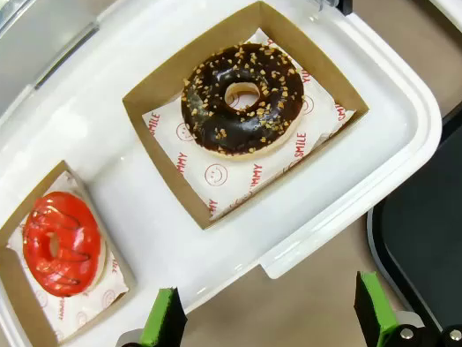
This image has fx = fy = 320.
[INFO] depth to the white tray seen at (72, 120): 28.4 centimetres.
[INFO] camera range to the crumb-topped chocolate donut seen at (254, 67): 21.9 centimetres.
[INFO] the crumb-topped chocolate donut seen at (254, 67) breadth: 8.9 centimetres.
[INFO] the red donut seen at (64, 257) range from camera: 22.5 centimetres.
